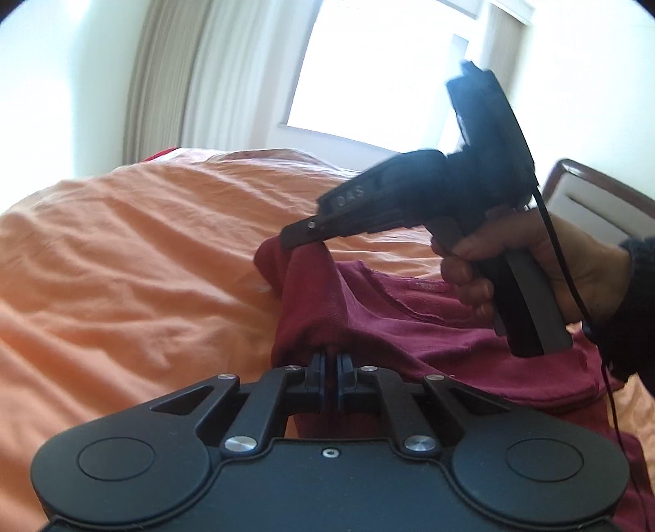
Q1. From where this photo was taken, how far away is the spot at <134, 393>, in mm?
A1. Approximately 136 mm

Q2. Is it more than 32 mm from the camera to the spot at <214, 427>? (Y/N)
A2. Y

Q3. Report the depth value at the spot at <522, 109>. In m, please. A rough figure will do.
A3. Approximately 1.99 m

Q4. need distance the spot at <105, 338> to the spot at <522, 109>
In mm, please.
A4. Approximately 3010 mm

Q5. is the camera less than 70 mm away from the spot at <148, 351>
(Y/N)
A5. N

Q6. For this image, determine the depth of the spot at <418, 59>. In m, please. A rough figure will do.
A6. Approximately 2.36 m

